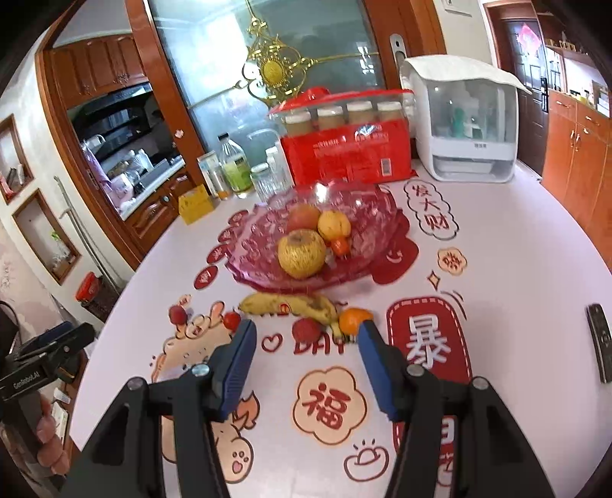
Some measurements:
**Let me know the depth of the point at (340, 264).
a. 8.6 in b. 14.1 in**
b. 14.1 in

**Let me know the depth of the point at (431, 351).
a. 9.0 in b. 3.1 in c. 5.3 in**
a. 9.0 in

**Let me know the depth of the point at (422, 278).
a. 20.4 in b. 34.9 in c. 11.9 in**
c. 11.9 in

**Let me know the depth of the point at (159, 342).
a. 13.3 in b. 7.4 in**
a. 13.3 in

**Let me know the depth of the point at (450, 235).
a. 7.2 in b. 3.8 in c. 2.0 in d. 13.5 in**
d. 13.5 in

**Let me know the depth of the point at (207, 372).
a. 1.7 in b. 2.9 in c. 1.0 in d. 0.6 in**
b. 2.9 in

